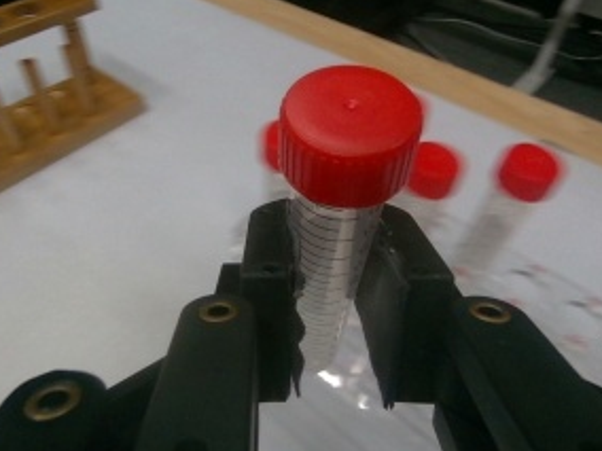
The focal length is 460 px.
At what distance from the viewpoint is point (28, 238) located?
28.4 centimetres

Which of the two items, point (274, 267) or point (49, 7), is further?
point (49, 7)

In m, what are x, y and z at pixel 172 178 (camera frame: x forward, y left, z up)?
(0.328, 0.093, 0.034)

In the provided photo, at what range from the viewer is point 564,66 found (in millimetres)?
1707

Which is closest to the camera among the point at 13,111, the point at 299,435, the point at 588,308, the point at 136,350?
the point at 588,308

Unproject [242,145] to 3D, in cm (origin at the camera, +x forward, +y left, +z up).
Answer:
(35.7, 4.6, 6.3)

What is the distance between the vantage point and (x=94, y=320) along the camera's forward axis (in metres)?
0.251

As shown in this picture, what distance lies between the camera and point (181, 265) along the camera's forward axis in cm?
27.9

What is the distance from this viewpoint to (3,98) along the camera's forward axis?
381mm

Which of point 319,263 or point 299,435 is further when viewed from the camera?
point 299,435

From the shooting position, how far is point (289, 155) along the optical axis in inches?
2.56

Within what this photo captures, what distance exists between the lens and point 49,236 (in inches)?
11.30

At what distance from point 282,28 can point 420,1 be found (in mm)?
1450

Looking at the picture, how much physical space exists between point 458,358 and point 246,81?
38.5 centimetres

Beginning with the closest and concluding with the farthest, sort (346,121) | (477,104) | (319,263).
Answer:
(346,121), (319,263), (477,104)

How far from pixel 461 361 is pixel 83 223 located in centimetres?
28.3

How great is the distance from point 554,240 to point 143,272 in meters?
0.266

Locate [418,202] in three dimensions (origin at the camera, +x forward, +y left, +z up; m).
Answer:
(0.168, -0.042, 0.009)

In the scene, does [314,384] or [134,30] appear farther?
[134,30]

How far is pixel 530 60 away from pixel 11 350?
1913 millimetres

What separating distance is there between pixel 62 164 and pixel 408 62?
14.00 inches

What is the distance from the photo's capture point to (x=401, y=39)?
1761 millimetres

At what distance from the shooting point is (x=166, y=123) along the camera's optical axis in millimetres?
368
